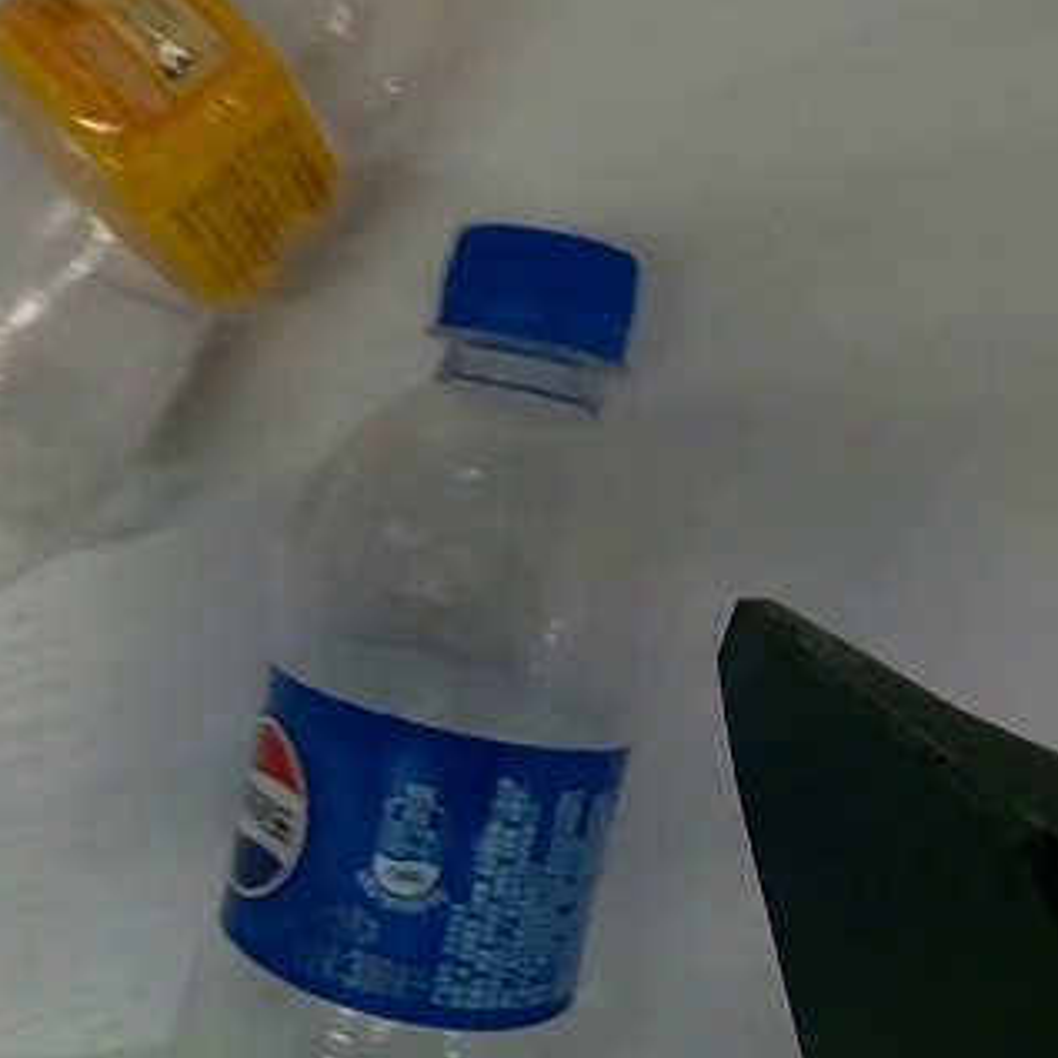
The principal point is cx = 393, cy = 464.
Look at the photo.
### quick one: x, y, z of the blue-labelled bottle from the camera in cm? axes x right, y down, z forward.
(-0.3, 8.1, 18.0)

